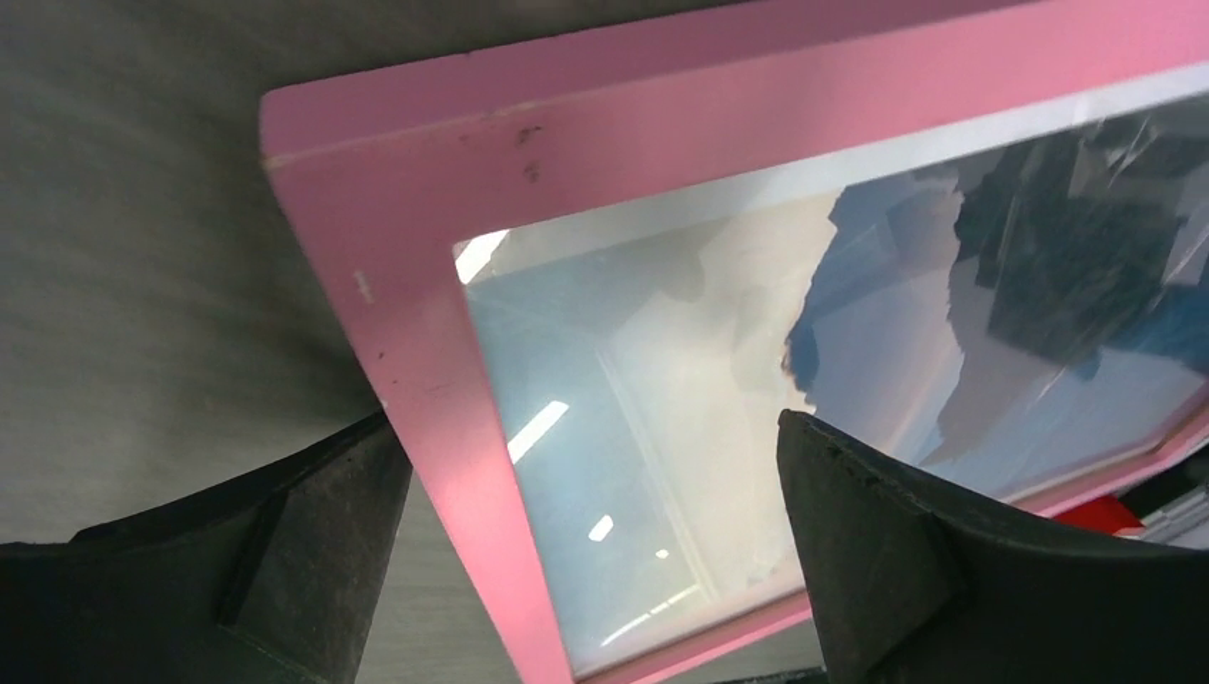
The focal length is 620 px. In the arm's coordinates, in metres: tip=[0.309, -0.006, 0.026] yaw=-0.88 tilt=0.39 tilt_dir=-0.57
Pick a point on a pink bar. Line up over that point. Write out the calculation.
Pink bar: pixel (442, 150)
Spot straight below the gripper: (584, 401)
Offset right in the picture ≈ -0.025 m
Offset up in the picture ≈ 0.076 m
Picture right, in the arm's axes = (cos(yaw), sin(yaw)) = (cos(-0.88), sin(-0.88)) = (0.637, -0.771)
Picture up, in the arm's axes = (-sin(yaw), cos(yaw)) = (0.771, 0.637)
Move = offset right × picture right + offset up × picture up = -0.025 × (0.637, -0.771) + 0.076 × (0.771, 0.637) = (0.043, 0.068) m
Goal = tip + move = (0.309, -0.006) + (0.043, 0.068) = (0.352, 0.062) m
Length of the move = √(0.043² + 0.068²) = 0.080 m
Already lined up (within 0.02 m)? 0.080 ≥ 0.02, so no
